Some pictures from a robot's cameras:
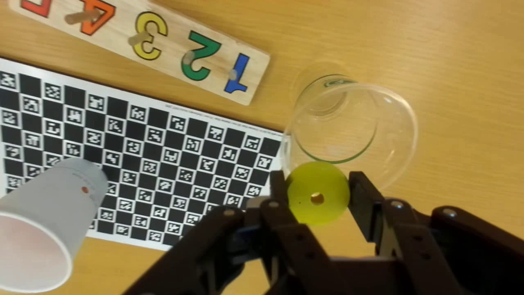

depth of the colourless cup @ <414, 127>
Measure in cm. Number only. 31.8
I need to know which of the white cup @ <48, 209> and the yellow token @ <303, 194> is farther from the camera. white cup
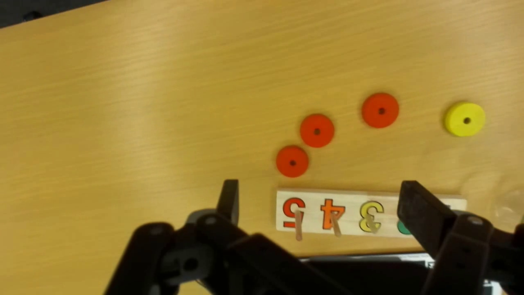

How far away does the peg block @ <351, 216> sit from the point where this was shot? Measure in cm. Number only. 35.4
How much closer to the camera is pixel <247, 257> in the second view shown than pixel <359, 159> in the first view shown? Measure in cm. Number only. 25.5
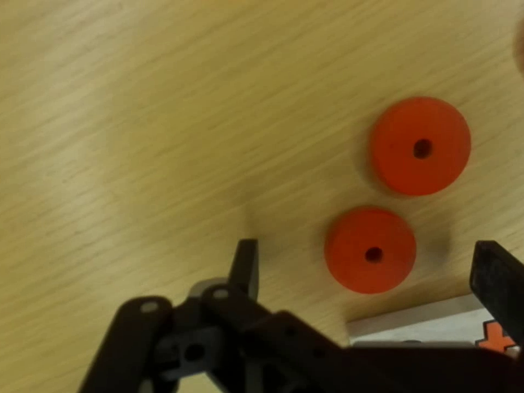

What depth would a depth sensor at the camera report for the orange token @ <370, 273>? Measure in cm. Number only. 15.9
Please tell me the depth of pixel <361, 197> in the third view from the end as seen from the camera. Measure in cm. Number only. 14.7
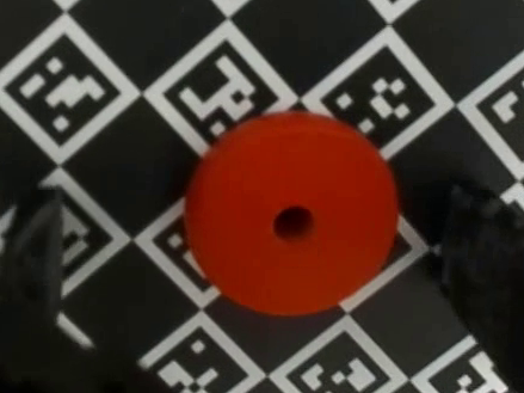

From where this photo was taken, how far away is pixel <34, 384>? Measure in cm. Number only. 9.4
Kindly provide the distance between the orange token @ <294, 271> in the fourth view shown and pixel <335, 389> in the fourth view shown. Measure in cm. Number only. 3.5
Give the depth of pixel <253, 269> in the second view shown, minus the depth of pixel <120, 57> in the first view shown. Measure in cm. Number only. -19.7
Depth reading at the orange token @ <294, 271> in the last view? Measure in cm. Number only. 16.1
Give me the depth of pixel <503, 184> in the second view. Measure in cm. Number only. 33.9
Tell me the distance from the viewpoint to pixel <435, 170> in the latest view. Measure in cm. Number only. 17.0
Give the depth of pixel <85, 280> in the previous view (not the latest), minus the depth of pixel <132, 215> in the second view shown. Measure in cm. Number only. -21.8
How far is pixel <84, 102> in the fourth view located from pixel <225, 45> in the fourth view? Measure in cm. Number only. 2.7
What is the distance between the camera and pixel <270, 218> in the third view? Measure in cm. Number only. 16.4
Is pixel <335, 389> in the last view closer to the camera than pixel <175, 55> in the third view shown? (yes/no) no
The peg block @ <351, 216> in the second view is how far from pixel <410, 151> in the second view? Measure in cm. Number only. 10.0
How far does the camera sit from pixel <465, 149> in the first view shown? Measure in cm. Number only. 33.7
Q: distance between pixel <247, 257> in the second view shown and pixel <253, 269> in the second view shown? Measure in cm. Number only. 0.4
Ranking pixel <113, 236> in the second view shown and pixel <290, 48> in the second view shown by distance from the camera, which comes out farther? pixel <113, 236> in the second view shown
